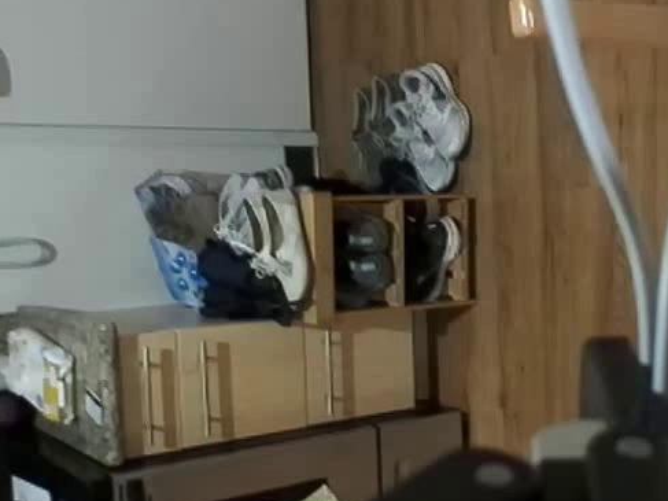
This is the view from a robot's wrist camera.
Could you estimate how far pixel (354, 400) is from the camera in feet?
7.7

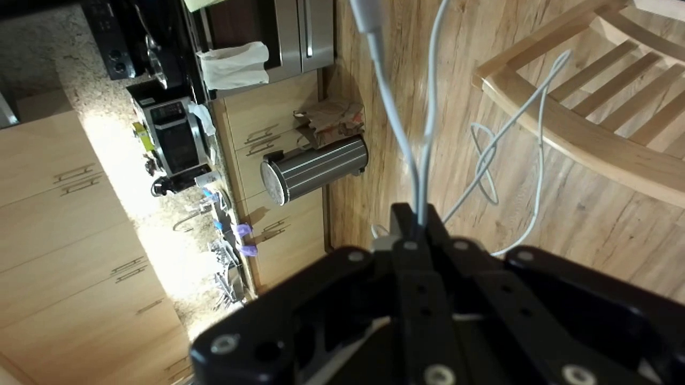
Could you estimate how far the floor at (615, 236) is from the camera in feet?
4.9

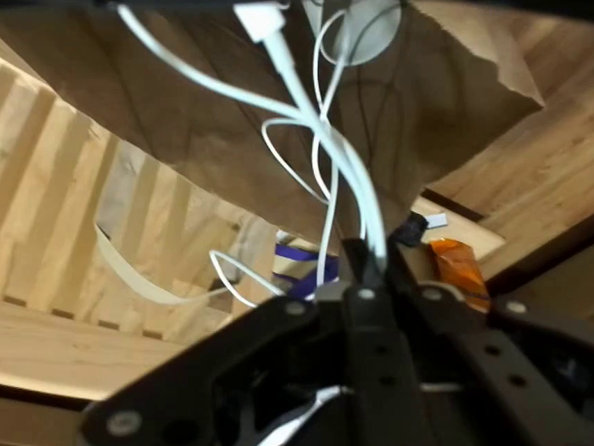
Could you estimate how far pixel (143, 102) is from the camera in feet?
1.0

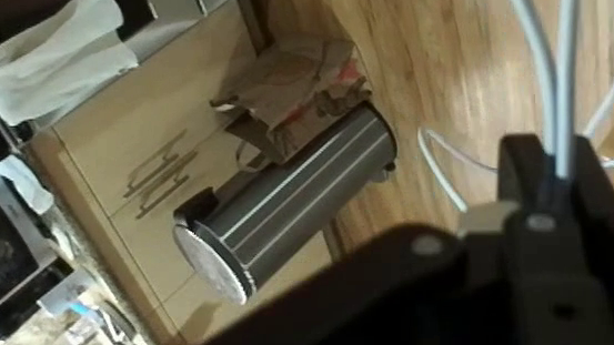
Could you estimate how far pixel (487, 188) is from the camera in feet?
7.8

